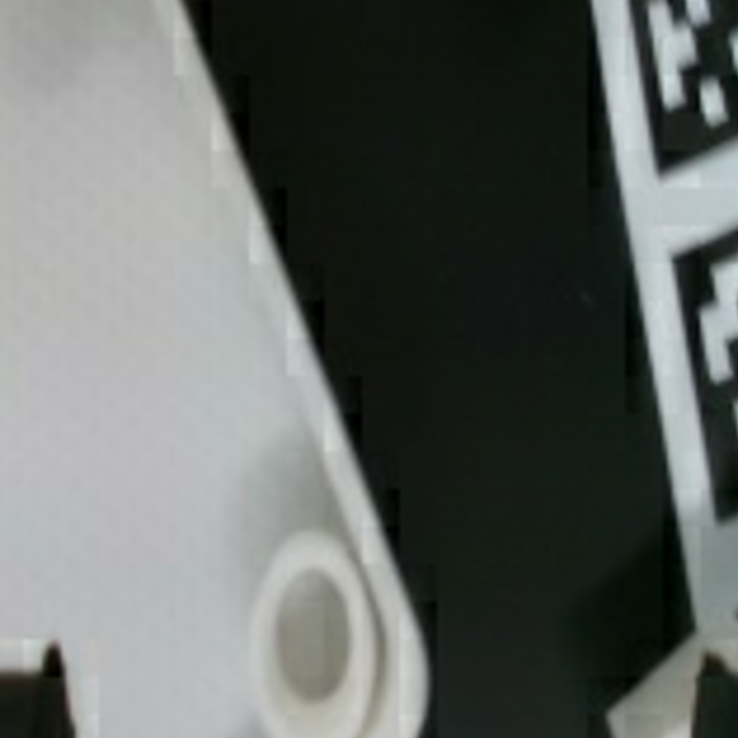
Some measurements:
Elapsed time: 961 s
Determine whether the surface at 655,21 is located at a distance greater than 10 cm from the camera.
yes
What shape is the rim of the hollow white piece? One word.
Round
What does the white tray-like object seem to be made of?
Probably plastic
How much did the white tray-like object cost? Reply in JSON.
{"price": null, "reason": "can't tell from the photo"}
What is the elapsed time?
The elapsed time is 961 seconds.
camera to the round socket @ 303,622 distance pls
I'd estimate 22.0 cm.
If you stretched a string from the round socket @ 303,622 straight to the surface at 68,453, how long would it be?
That's roughly 7.8 cm.
